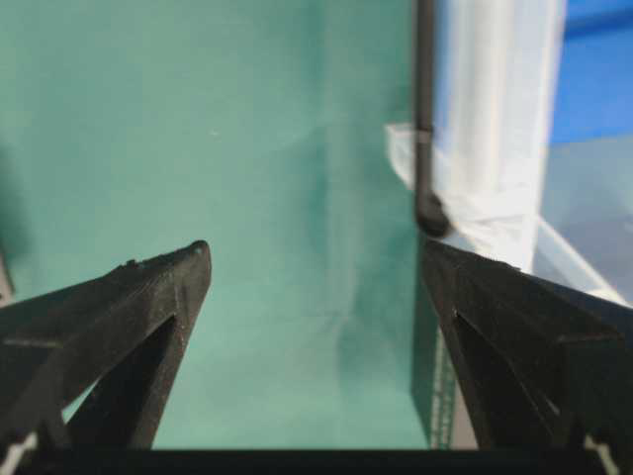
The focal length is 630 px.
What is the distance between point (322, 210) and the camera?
36.3 cm

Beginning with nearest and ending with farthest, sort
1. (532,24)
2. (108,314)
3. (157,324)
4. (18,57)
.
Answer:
(108,314) < (157,324) < (532,24) < (18,57)

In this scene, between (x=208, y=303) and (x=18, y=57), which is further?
(x=208, y=303)

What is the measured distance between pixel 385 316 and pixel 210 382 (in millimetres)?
123

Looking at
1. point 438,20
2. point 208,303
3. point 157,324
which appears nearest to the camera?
point 157,324

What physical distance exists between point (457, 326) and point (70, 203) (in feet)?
0.838

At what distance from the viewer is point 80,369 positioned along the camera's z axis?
0.098 metres

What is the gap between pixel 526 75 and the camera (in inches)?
7.12

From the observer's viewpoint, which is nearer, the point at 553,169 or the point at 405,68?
the point at 405,68

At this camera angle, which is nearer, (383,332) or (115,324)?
(115,324)

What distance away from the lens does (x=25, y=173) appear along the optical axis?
1.064 ft

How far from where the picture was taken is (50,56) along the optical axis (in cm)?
30.0

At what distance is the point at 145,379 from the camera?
13.3 cm

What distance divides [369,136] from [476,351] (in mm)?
224

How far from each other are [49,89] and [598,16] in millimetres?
280

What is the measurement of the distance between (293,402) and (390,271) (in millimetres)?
119

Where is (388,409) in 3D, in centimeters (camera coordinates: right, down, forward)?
(5.9, 12.7, 45.3)

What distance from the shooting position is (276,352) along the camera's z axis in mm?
412

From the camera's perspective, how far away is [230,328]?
0.395m

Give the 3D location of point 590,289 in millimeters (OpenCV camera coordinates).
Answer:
(109, 22, 240)

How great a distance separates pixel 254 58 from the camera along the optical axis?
12.47 inches

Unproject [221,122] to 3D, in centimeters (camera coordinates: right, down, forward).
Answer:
(-4.5, -5.8, 32.9)

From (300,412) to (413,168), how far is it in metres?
0.240
